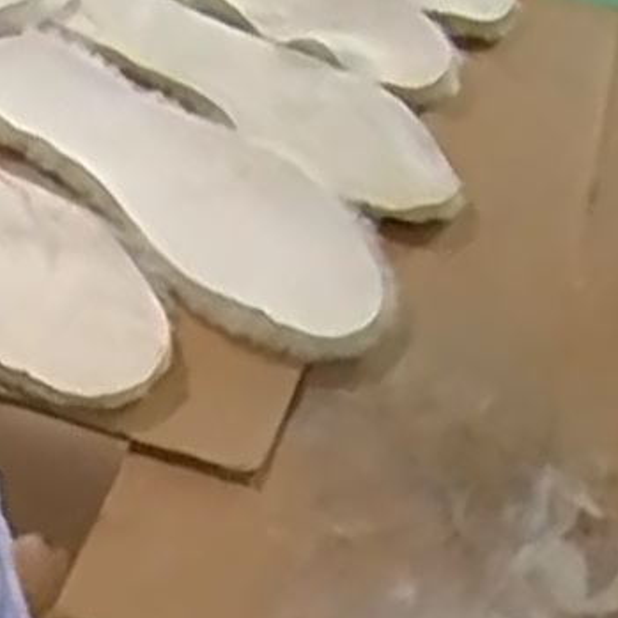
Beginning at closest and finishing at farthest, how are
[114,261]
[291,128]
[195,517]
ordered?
[195,517], [114,261], [291,128]

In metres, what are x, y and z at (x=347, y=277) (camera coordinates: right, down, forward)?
(0.019, -0.016, 0.688)

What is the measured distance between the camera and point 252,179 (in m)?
0.73

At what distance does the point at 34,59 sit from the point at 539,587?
403 millimetres

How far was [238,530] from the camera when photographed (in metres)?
0.61

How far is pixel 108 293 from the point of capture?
0.66 metres

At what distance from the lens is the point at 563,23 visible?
92.7 cm

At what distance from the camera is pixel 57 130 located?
740mm

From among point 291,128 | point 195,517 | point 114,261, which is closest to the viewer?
point 195,517

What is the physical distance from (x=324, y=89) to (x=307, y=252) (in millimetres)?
148

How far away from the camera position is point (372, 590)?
587 millimetres

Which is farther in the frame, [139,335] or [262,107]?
[262,107]

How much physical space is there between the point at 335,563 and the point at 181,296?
0.16 meters

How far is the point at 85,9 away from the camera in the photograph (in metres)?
0.82

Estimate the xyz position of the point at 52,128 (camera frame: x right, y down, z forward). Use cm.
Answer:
(-13.7, -9.7, 74.1)

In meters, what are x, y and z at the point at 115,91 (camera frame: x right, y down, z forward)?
(-0.107, -0.121, 0.766)

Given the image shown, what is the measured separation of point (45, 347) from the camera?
2.107ft

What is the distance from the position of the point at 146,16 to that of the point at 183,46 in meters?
0.03

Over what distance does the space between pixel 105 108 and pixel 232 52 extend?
0.10 m

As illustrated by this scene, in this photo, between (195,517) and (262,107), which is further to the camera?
(262,107)

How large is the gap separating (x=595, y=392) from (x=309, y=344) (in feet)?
0.50

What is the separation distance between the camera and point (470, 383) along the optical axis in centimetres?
69.0

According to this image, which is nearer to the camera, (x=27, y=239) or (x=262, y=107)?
(x=27, y=239)
